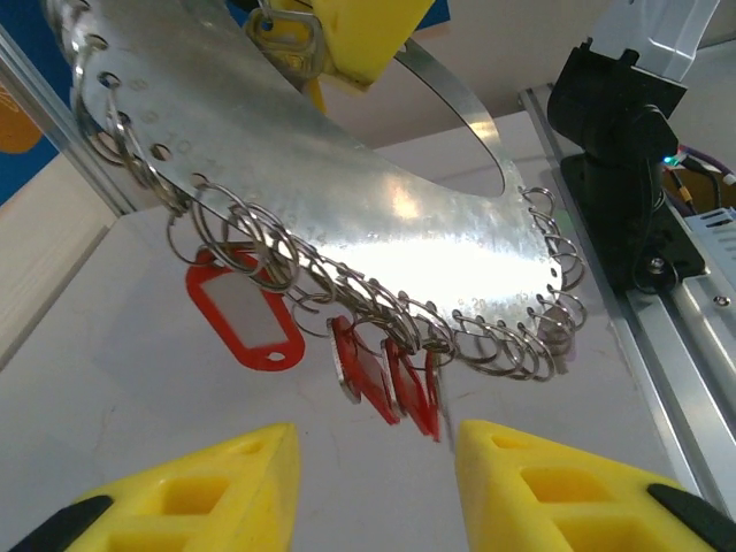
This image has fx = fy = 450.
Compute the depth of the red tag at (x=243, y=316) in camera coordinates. The camera is separated from the red tag at (x=243, y=316) by 4.7 inches.
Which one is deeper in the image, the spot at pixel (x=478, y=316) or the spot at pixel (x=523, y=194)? Of the spot at pixel (x=523, y=194) and the spot at pixel (x=478, y=316), the one sitting further away is the spot at pixel (x=523, y=194).
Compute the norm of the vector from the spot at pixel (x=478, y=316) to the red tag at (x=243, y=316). The spot at pixel (x=478, y=316) and the red tag at (x=243, y=316) are 2.5 inches apart.
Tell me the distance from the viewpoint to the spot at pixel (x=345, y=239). Relative to the camera, the spot at pixel (x=345, y=239) sits at a depth of 4.3 inches.
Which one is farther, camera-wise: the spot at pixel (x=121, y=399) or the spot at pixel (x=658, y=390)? For the spot at pixel (x=121, y=399) versus the spot at pixel (x=658, y=390), the deeper object is the spot at pixel (x=121, y=399).
